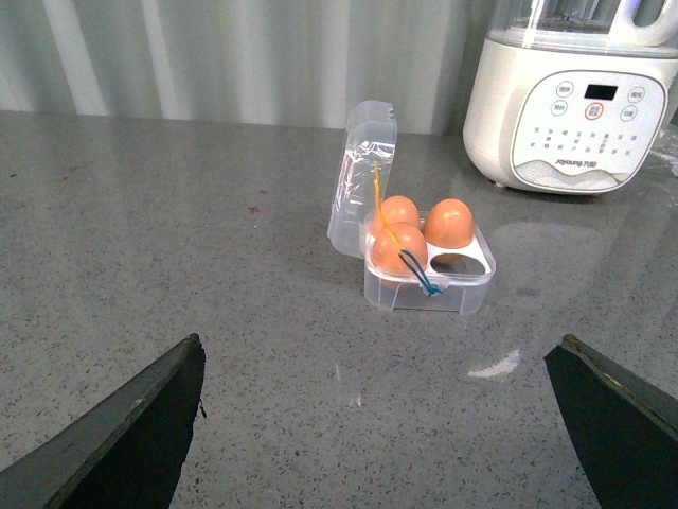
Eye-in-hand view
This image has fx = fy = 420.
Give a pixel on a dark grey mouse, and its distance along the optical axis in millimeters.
I don't see a dark grey mouse.
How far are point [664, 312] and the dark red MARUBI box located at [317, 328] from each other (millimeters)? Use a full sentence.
There isn't a dark red MARUBI box in this view.
Compare the depth of point [473, 45] and the box; which is closer to the camera? Tell me briefly.
The box.
Farther one, point [183, 58] or point [108, 371]? Tell me briefly.
Point [183, 58] sits farther back.
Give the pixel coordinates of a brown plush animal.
I can't tell, because I don't see any brown plush animal.
